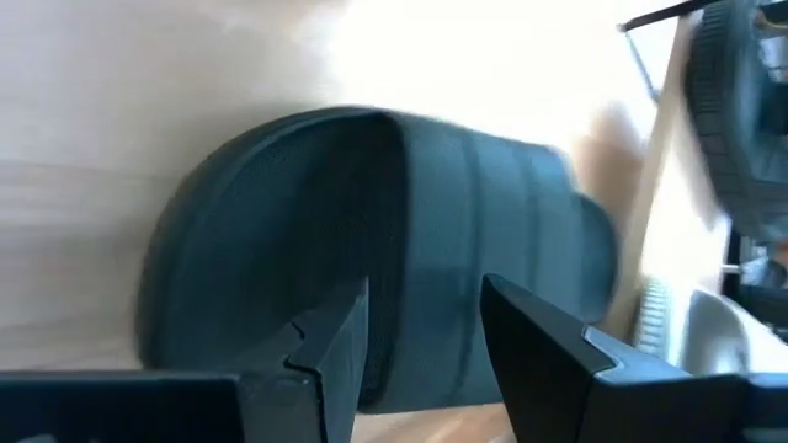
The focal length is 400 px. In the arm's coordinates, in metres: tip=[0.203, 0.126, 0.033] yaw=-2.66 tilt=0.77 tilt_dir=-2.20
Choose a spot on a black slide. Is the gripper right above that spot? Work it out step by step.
Black slide: at (351, 195)
Where the gripper would land: (433, 294)
Error right in the picture ~ -0.010 m
Error up in the picture ~ 0.028 m
Picture right, in the arm's axes = (cos(yaw), sin(yaw)) = (cos(-2.66), sin(-2.66)) = (-0.886, -0.463)
Picture up, in the arm's axes = (-sin(yaw), cos(yaw)) = (0.463, -0.886)
Move = error right * picture right + error up * picture up = -0.010 * (-0.886, -0.463) + 0.028 * (0.463, -0.886) = (0.022, -0.020) m
Goal = tip + move = (0.203, 0.126) + (0.022, -0.020) = (0.225, 0.106) m
Length of the move = sqrt(0.022**2 + (-0.020)**2) = 0.030 m
Lined up (within 0.02 m)? 0.030 >= 0.02, so no
